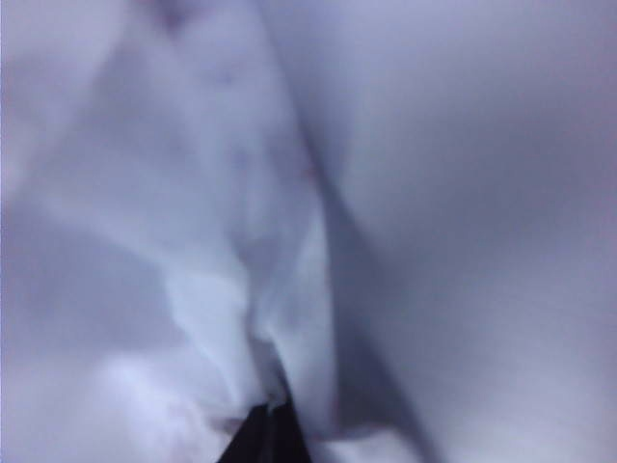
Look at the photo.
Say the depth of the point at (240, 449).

8 cm

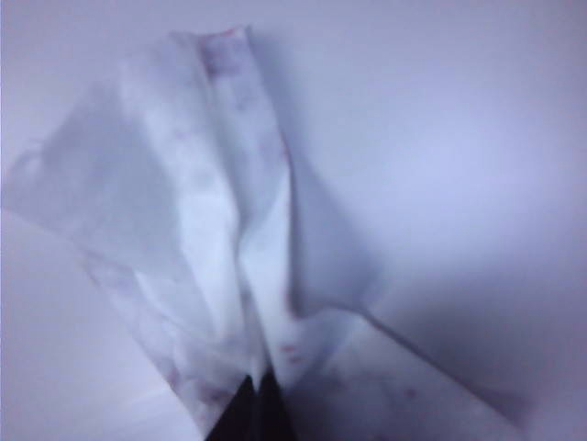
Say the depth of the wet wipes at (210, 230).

13 cm

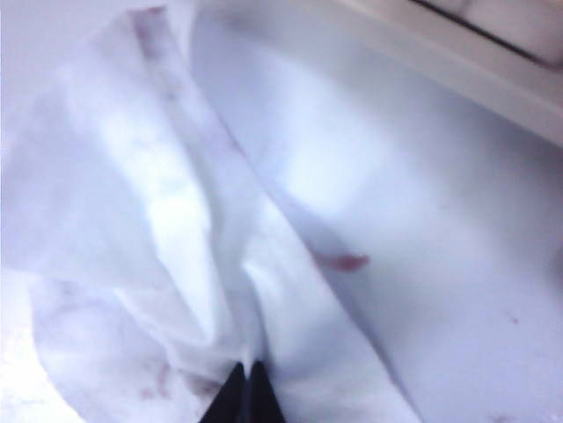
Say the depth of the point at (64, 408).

12 cm

